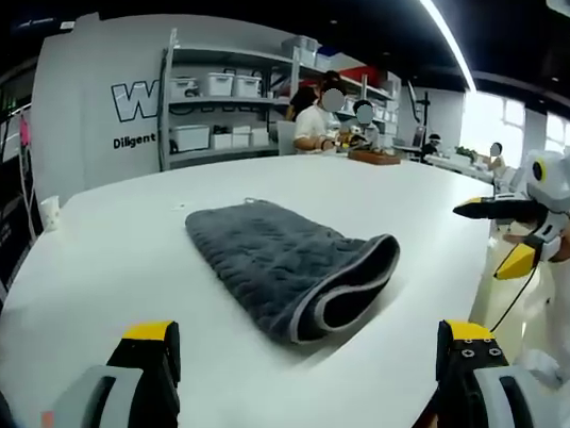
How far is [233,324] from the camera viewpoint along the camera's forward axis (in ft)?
0.688

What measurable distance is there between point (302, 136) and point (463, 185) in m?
1.219

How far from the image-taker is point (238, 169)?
0.965 meters

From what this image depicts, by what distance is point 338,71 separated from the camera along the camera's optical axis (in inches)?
144.97

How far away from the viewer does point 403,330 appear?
7.55 inches

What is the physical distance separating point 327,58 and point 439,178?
266.0cm

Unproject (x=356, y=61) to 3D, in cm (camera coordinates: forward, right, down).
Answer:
(385.5, 144.3, -331.0)

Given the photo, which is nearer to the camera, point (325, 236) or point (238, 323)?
point (238, 323)

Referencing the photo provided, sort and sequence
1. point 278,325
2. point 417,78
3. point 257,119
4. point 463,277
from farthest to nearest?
point 417,78, point 257,119, point 463,277, point 278,325

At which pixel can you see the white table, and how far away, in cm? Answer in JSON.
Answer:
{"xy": [120, 247], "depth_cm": 33.8}

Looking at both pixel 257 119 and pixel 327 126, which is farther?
pixel 257 119

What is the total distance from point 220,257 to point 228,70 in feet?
9.774

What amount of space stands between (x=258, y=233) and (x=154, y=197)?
45.6 cm

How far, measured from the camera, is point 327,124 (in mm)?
1730

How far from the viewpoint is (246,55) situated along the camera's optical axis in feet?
6.794

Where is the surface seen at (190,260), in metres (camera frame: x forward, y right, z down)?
(0.317, -0.144, 0.068)

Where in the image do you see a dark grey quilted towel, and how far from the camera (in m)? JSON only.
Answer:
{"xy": [280, 263], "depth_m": 0.258}

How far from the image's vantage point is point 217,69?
92.91 inches

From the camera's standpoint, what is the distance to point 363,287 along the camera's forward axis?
204 millimetres
